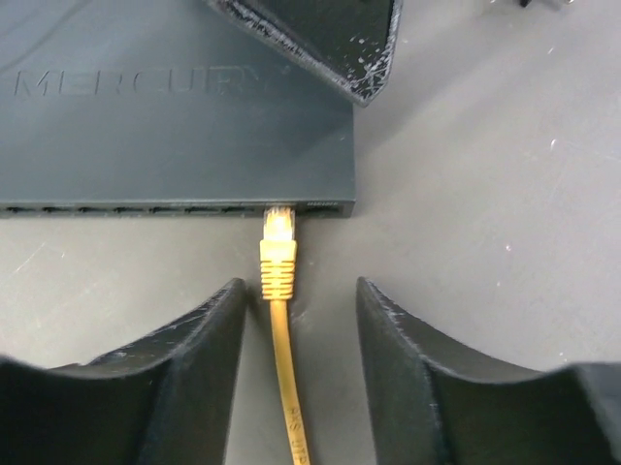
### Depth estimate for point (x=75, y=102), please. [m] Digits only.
0.151

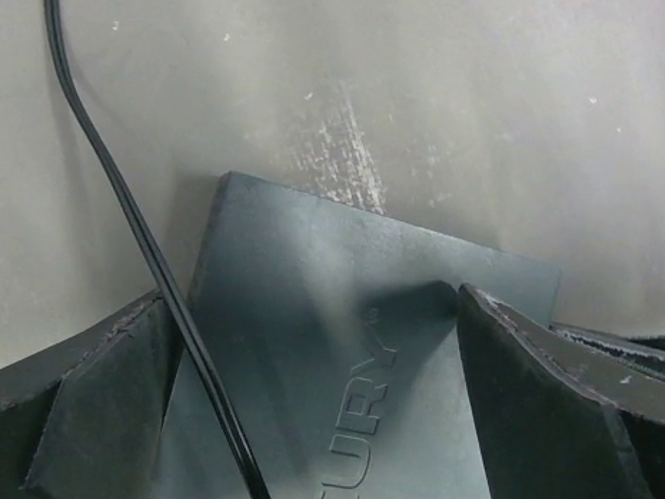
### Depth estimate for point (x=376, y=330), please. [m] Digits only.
0.150

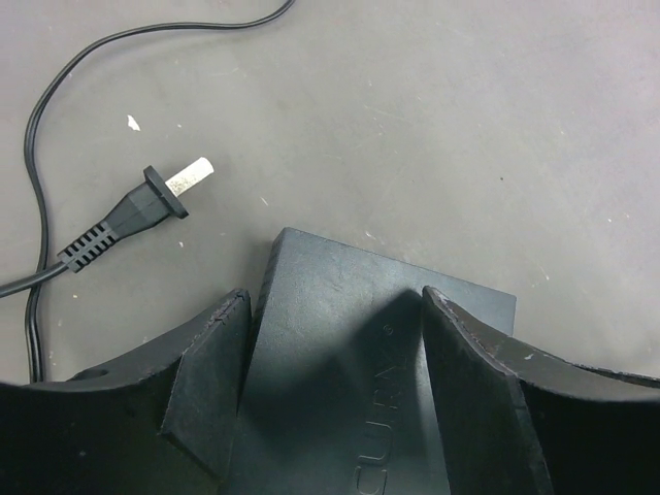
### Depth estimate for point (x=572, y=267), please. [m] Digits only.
0.208

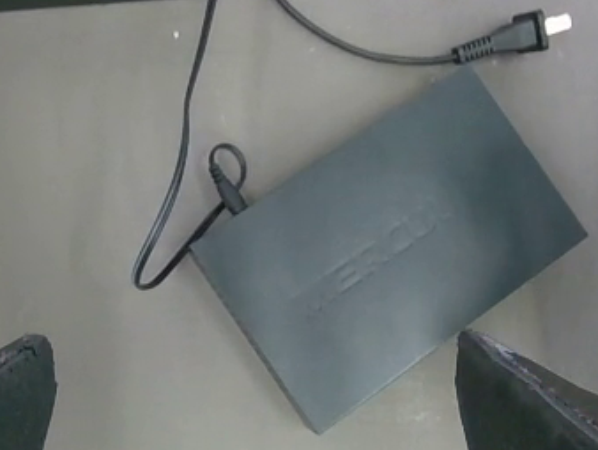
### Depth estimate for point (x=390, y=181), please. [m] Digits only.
0.319

